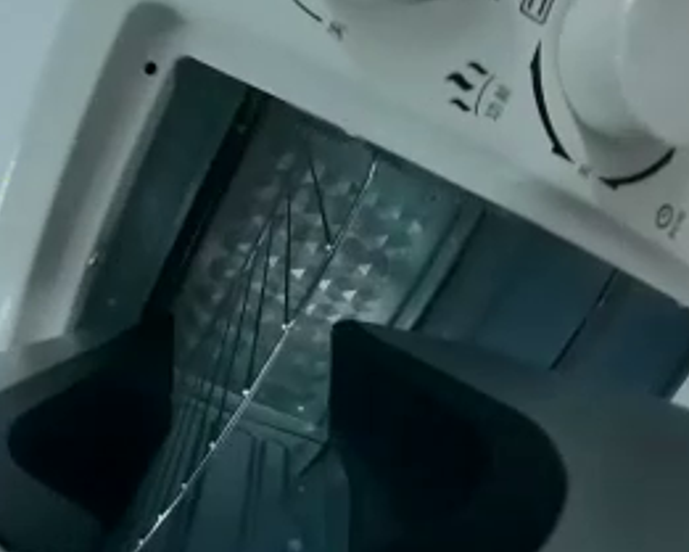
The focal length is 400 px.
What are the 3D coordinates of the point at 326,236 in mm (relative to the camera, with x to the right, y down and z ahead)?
(-15, -33, 344)

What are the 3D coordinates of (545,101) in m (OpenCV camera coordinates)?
(0.042, -0.032, 0.074)

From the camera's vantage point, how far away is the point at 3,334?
87 mm

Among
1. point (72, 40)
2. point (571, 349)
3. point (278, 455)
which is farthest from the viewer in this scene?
point (278, 455)

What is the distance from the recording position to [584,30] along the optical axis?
6.4 cm

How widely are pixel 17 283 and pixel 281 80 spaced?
78mm

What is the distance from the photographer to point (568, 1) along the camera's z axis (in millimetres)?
65

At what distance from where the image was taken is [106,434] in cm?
7.6

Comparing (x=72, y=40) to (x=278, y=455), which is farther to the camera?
(x=278, y=455)

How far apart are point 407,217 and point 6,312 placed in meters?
0.298

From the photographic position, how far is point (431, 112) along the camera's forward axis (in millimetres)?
73

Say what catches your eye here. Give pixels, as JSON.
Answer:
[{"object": "wire rack", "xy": [278, 244]}]

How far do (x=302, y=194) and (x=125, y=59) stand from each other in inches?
10.45

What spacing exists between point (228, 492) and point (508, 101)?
1.196 feet

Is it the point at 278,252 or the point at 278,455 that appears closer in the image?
the point at 278,252

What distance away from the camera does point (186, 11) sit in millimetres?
58

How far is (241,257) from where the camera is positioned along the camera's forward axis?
13.61 inches

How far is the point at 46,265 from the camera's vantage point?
0.079 m
